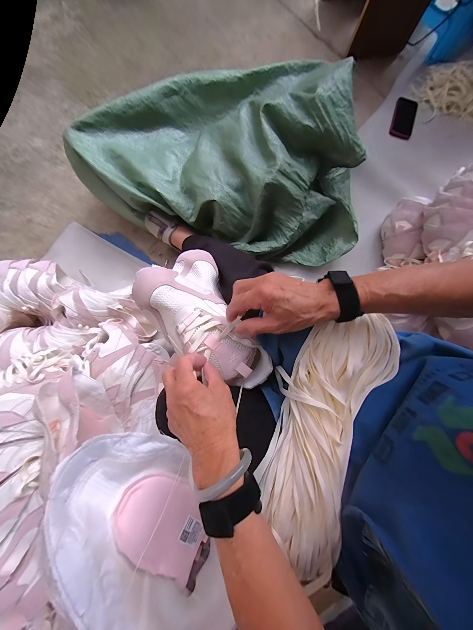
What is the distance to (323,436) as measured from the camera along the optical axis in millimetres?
298

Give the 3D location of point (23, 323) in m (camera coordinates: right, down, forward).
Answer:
(-0.610, 0.024, 0.642)

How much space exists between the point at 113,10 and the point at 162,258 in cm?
121.0

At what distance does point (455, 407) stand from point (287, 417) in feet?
0.64

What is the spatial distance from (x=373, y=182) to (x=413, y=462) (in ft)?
3.08

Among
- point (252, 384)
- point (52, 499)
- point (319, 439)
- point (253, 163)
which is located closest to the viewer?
point (52, 499)

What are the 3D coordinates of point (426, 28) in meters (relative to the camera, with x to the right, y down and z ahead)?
(0.774, -1.167, 0.911)

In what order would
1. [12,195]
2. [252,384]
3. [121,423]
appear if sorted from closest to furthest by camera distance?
[252,384], [121,423], [12,195]

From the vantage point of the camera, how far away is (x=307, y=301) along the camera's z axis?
252 mm

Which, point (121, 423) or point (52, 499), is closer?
point (52, 499)

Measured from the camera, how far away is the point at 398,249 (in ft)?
2.32

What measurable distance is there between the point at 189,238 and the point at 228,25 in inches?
43.65

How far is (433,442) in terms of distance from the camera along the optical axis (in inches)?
8.37

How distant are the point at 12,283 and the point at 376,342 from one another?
32.05 inches

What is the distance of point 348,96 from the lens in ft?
1.86

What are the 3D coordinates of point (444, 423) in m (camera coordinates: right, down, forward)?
(0.194, 0.101, 0.208)

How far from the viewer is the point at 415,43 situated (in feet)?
3.10

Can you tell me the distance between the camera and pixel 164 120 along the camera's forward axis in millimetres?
657

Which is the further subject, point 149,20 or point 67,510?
point 149,20

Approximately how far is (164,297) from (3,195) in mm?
962

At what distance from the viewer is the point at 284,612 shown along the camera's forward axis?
0.569 ft

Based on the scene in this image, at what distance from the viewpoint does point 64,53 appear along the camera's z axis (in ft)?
3.16
